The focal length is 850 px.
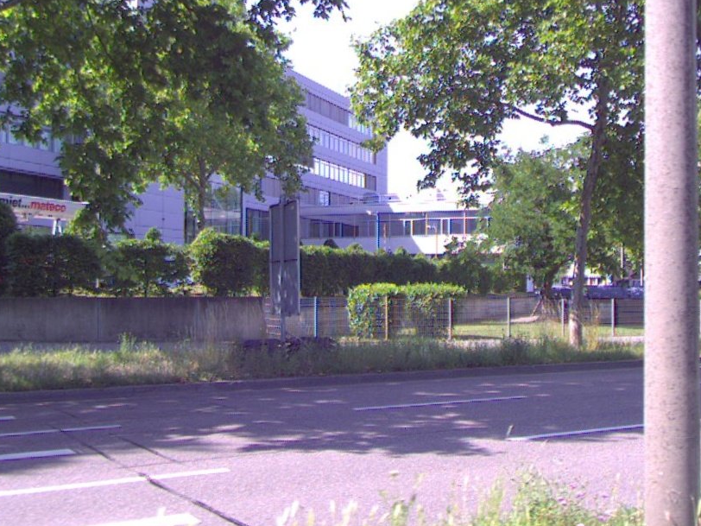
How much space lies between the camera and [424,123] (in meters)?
22.9

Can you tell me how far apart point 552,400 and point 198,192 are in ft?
99.3

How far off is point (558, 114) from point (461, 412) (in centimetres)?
1188

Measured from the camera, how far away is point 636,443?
7842 mm

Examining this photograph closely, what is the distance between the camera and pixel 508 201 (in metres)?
39.8

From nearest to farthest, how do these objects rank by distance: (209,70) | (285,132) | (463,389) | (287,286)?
1. (463,389)
2. (209,70)
3. (287,286)
4. (285,132)

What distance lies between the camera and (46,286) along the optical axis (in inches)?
896

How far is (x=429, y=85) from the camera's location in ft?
70.8

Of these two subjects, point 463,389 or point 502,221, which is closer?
point 463,389

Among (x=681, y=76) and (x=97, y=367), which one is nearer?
(x=681, y=76)

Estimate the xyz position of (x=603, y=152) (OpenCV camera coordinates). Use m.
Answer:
(6.30, -2.66, 21.45)

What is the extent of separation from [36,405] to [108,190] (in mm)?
5437

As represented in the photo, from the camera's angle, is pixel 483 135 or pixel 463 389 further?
pixel 483 135

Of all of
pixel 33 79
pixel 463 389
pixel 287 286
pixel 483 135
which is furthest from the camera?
pixel 483 135

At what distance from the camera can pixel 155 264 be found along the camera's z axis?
24240 millimetres

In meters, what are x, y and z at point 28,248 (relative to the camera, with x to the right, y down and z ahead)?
(-8.57, -0.38, 22.43)

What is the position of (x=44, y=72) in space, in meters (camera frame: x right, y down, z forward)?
(-6.10, -3.65, 16.76)

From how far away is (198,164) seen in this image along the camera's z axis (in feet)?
130

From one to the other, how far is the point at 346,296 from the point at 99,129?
47.7ft

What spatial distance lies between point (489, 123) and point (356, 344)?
815cm

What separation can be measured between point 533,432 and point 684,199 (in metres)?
5.31

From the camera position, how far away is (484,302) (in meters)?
51.0

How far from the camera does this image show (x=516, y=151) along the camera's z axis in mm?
39627
